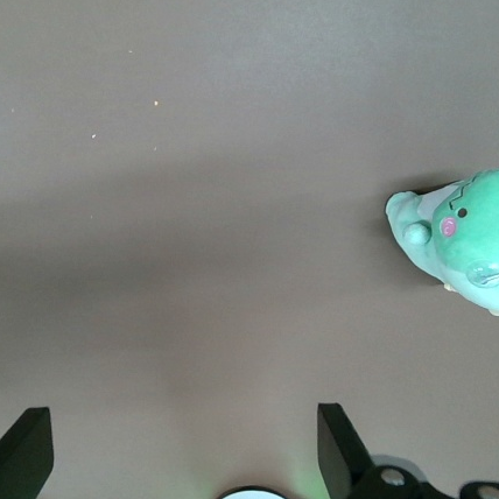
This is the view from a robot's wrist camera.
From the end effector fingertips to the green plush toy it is 31 cm.
